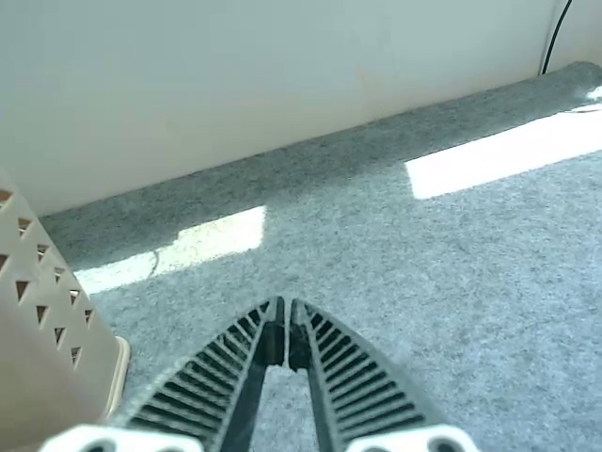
> I'd like the distance from the camera to pixel column 71, row 416. No need to be exact.
0.22 meters
> Is the pale wall near column 283, row 66 at a shallower depth than pixel column 44, row 14?
Nope
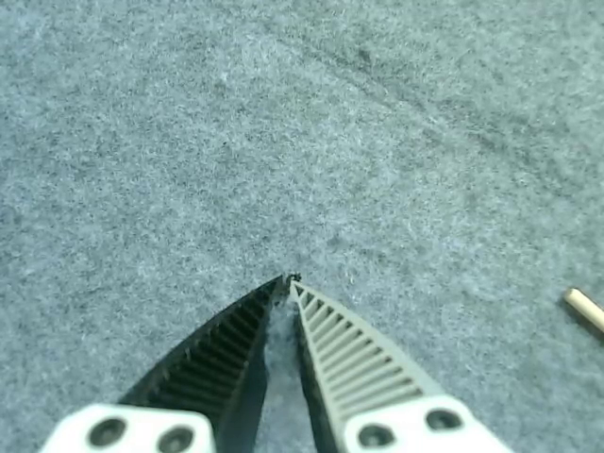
> I'd like the distance from the camera to the carpet near column 284, row 124. No need to be exact.
0.18 meters
